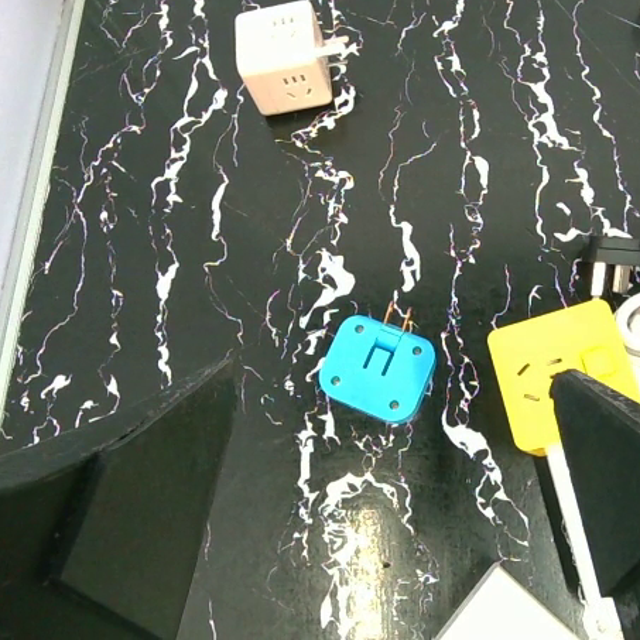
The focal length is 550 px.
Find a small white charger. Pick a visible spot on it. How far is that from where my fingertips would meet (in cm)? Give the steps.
Where the fingertips would meet: pixel (396, 377), depth ~ 14.9 cm
Small white charger: pixel (283, 54), depth ~ 38.5 cm
Ahead = object depth - fingertip depth = 38.5 - 14.9 = 23.6 cm
Right of the fingertips ~ -8.3 cm
Down from the fingertips ~ -19.6 cm
Total distance = sqrt(ahead**2 + right**2 + down**2) = sqrt(23.6**2 + (-8.3)**2 + (-19.6)**2) = 31.8 cm
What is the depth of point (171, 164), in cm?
43.2
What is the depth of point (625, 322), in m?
0.30
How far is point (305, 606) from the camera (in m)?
0.32
